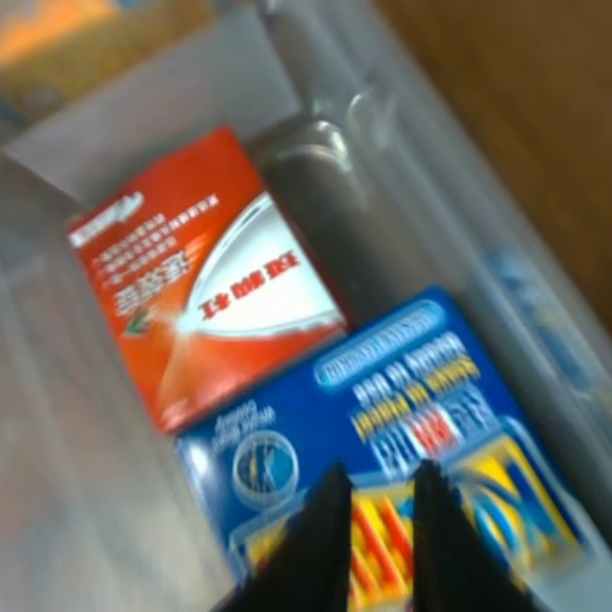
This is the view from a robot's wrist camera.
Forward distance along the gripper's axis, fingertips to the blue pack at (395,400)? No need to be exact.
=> The fingertips would draw level with the blue pack at (395,400) after a forward move of 7 cm.
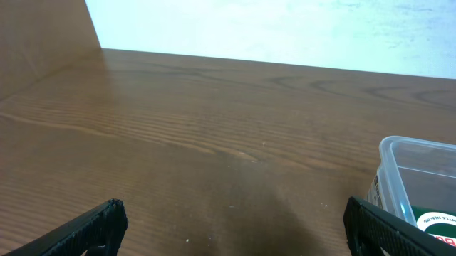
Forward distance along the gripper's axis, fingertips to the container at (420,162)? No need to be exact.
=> The fingertips would draw level with the container at (420,162) after a forward move of 11 cm.
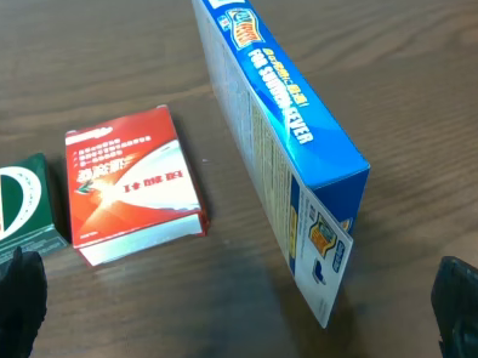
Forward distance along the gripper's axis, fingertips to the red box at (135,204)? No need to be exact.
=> The fingertips would draw level with the red box at (135,204) after a forward move of 12 cm.
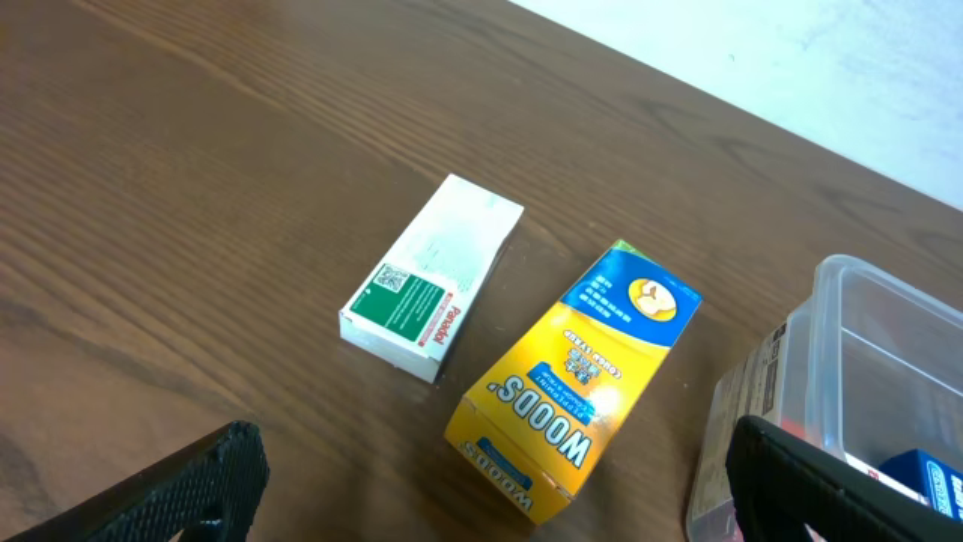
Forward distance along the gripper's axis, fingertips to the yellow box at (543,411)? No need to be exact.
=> The fingertips would draw level with the yellow box at (543,411) after a forward move of 8 cm.
